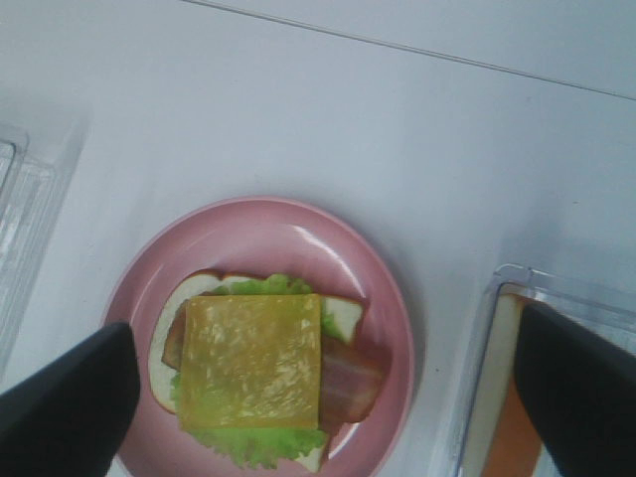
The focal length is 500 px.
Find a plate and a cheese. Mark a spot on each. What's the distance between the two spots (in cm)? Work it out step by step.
Plate: at (254, 236), depth ~ 35.6 cm
Cheese: at (250, 360), depth ~ 31.2 cm
Difference in the image plane ~ 7.6 cm
Depth difference = 35.6 - 31.2 = 4.4 cm
Straight-line distance = sqrt(difference in the image plane**2 + depth difference**2) = sqrt(7.6**2 + 4.4**2) = 8.8 cm
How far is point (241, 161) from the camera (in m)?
0.374
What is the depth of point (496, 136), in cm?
36.7
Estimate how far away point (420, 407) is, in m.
0.338
